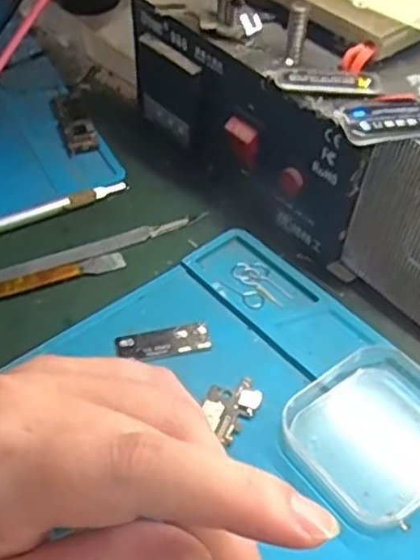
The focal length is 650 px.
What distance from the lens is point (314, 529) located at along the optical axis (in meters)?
0.144

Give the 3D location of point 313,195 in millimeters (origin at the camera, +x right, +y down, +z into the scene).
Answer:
(48, -39, 311)

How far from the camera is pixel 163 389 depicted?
0.190 m

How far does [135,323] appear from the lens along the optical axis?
0.311 metres

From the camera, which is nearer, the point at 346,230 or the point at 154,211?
the point at 346,230

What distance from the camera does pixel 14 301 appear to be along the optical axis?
32.2 cm

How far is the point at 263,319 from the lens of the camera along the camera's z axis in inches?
12.29

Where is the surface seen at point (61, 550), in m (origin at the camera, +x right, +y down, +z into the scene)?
(-0.039, 0.071, 0.162)

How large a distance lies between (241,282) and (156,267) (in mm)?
44

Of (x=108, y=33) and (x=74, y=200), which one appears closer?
(x=74, y=200)

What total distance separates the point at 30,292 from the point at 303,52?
0.172 metres

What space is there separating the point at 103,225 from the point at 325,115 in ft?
0.451

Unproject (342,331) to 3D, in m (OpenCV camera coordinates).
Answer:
(0.061, 0.025, 0.306)

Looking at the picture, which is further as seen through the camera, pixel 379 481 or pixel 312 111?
pixel 312 111

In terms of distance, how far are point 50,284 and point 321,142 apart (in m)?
0.149

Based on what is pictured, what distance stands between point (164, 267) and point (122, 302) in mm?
32

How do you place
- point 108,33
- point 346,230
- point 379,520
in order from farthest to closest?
point 108,33 → point 346,230 → point 379,520

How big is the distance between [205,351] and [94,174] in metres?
0.144

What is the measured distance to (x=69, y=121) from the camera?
0.407 metres

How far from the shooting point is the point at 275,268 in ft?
1.106

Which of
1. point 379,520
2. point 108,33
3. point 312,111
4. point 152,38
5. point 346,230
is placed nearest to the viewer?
point 379,520

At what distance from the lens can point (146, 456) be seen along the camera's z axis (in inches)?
5.55

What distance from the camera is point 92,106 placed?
0.420 metres
